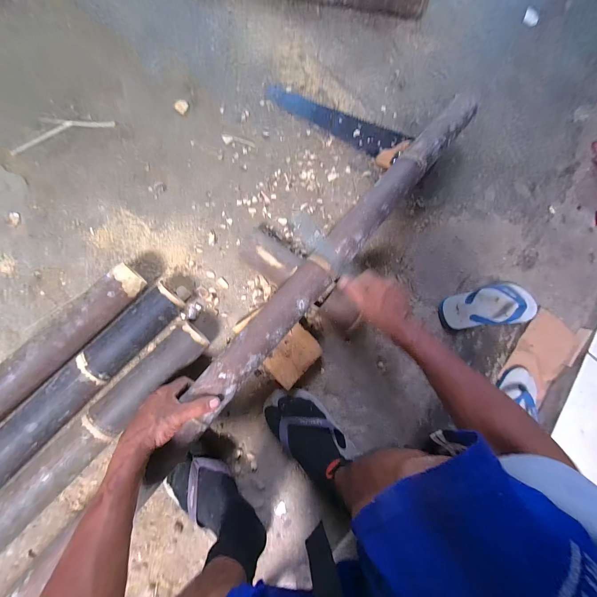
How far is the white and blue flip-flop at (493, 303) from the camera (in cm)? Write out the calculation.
Edge pixels: (438, 311), (535, 300)
Real size ≈ 24.4 cm
Size in pixels = √((535 - 438)² + (311 - 300)²) = 98 px
Focal length ≈ 270 px
Distance = focal length · real size / size in pixels = 270 · 24.4 / 98 = 67.2 cm
